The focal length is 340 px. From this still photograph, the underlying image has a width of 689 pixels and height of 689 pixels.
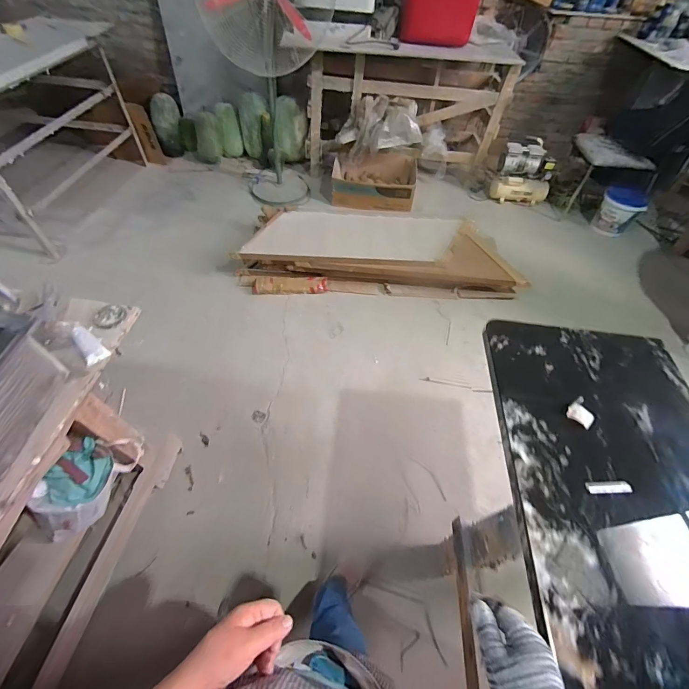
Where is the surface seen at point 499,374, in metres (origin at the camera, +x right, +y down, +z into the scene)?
(0.341, 0.065, 0.756)

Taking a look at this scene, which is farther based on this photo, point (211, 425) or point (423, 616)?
point (211, 425)

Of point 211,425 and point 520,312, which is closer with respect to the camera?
point 211,425

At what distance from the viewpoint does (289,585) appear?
3.723 ft

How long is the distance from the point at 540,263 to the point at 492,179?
28.48 inches

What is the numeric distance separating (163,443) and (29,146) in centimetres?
180.3

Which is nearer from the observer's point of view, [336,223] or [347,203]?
[336,223]

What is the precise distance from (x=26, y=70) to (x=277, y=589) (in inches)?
101.71

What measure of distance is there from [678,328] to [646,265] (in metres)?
0.497

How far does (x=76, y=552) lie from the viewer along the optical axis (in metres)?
1.075

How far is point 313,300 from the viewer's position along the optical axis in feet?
6.295

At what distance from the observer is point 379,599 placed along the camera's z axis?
3.751 feet

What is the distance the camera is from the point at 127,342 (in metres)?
1.598

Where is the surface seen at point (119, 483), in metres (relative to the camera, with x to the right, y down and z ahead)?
(-0.815, 0.502, 1.245)

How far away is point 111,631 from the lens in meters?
1.033

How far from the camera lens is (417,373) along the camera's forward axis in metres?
1.687

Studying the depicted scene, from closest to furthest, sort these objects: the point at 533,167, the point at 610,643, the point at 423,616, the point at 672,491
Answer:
the point at 610,643
the point at 672,491
the point at 423,616
the point at 533,167

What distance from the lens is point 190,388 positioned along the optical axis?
5.002 ft

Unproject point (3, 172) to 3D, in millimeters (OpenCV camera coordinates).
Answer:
(-1674, -844, 1687)

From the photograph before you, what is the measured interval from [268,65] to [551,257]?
211.5 cm

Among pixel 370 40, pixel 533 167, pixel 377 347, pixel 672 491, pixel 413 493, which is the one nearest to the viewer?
pixel 672 491

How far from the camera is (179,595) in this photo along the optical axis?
3.660 feet

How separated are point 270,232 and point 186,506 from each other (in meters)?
1.374
